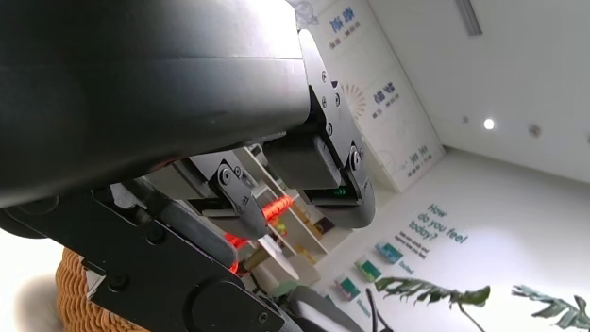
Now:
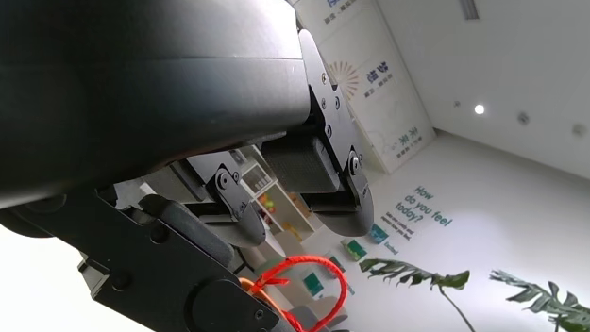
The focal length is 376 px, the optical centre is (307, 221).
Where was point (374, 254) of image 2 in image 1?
[389, 273]
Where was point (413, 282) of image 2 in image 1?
[431, 300]
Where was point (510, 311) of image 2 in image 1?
[537, 329]
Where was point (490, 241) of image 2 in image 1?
[509, 257]
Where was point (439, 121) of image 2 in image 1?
[448, 138]
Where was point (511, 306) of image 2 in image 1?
[537, 322]
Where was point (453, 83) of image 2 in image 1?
[461, 100]
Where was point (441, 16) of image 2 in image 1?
[444, 35]
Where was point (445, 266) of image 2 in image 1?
[463, 284]
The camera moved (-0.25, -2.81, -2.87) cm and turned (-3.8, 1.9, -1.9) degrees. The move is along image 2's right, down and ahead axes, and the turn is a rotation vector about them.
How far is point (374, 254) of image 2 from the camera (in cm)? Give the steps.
Same point in image 1: (389, 273)
Lens distortion: small
Corrected for the turn = (389, 273) rotated by (3.8, -1.9, 1.9) degrees = (374, 250)
Shift in y = 250 − 254 = -4 px, too small to triangulate
Estimated depth ≈ 346.7 cm
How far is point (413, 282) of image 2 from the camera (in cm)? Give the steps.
Same point in image 1: (431, 300)
Lens distortion: small
Corrected for the turn = (431, 300) rotated by (3.8, -1.9, 1.9) degrees = (414, 277)
Shift in y = 277 − 282 = -5 px, too small to triangulate
Estimated depth ≈ 194.0 cm
